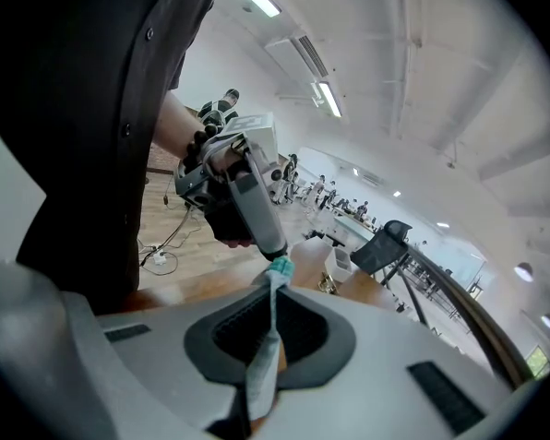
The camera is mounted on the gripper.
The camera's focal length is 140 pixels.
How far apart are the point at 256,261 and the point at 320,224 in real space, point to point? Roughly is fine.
4.1 m
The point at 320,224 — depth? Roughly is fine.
4.3 m
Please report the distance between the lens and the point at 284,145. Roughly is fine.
4.0 m
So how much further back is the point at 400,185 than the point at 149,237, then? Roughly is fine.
1.8 m
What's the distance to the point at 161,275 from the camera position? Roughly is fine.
0.9 m
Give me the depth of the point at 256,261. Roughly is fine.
0.4 m
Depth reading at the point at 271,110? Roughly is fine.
3.0 m
